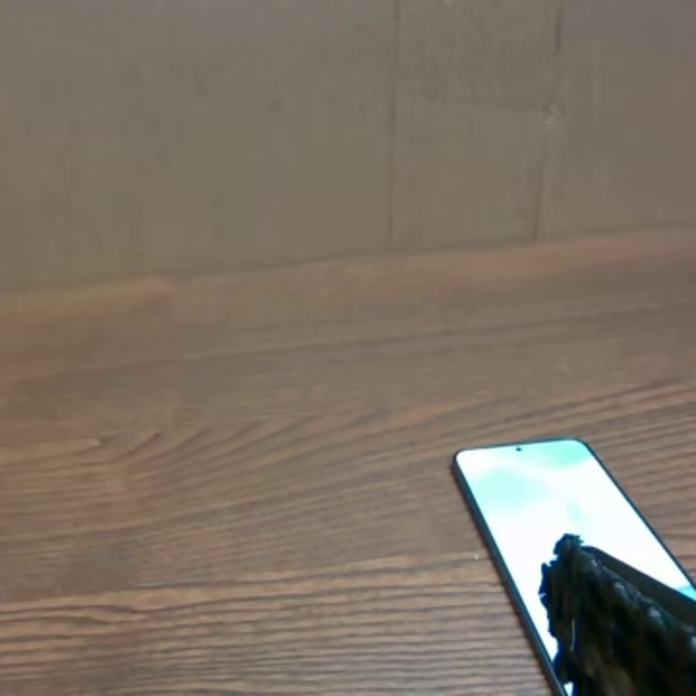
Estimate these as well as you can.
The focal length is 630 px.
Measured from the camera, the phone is 32.7 cm away.
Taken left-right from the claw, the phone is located 14.8 cm to the right.
